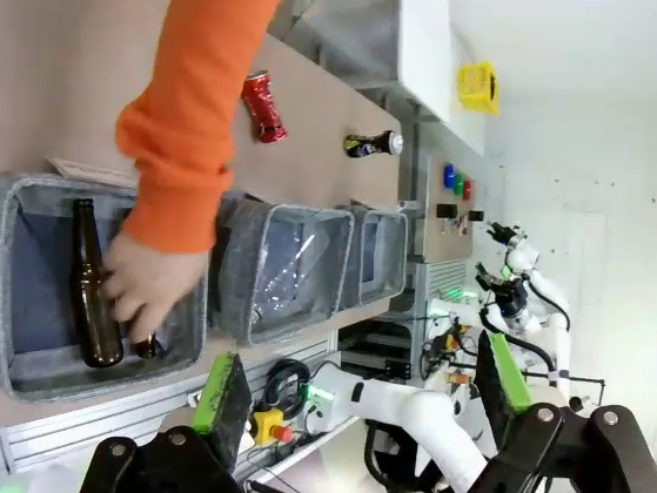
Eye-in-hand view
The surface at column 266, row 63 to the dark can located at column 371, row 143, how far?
Looks like 1.1 ft.
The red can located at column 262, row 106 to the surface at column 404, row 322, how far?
Looks like 5.6 ft.
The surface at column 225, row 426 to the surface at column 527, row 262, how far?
Looks like 7.1 ft.
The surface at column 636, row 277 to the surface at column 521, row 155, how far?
Looks like 4.9 ft.
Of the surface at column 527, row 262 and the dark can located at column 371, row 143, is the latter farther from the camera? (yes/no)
no
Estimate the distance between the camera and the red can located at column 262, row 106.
Approximately 2.2 ft.
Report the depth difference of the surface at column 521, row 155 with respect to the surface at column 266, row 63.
by 9.0 ft
